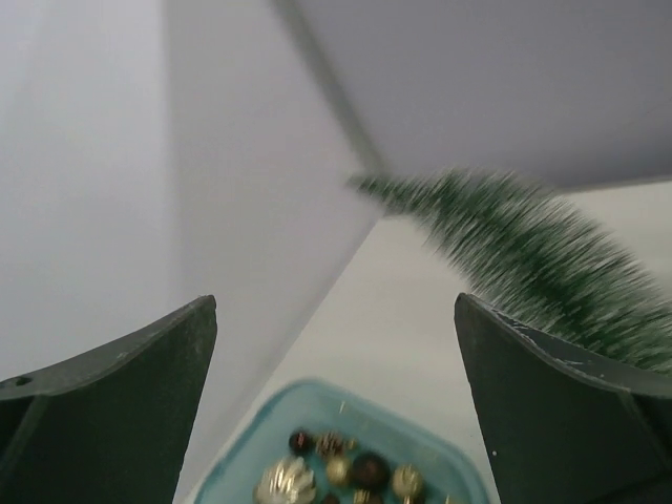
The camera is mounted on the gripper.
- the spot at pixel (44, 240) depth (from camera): 56 centimeters.
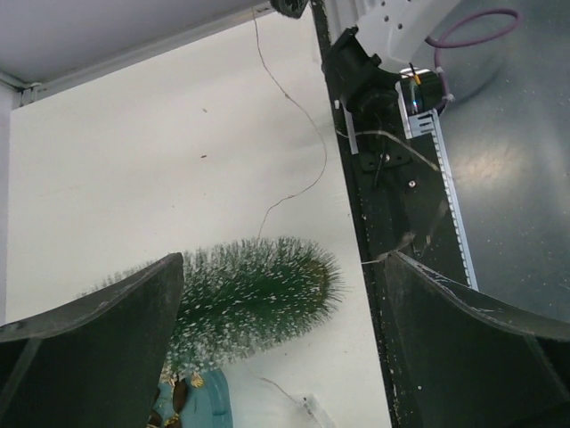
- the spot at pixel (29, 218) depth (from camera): 71 centimeters.
